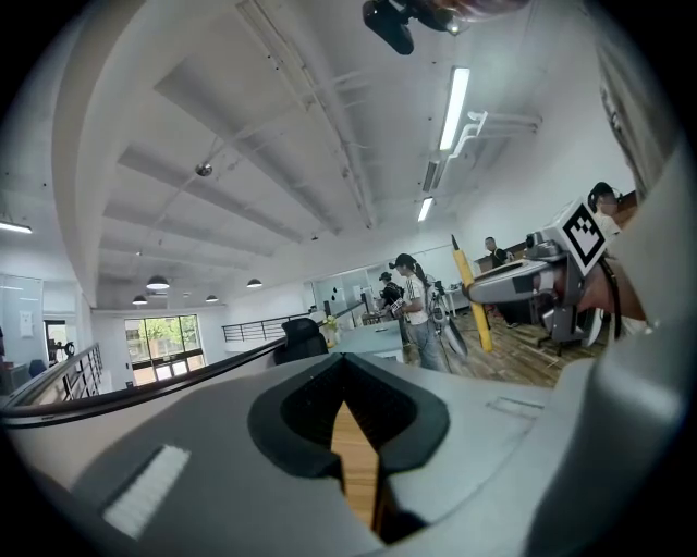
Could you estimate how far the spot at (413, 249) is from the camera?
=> 503.7cm
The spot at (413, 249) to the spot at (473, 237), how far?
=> 186.4cm
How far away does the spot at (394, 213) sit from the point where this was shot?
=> 494.2cm
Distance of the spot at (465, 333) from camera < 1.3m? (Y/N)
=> N
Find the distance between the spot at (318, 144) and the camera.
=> 221.0cm
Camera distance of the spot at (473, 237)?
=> 407.1cm
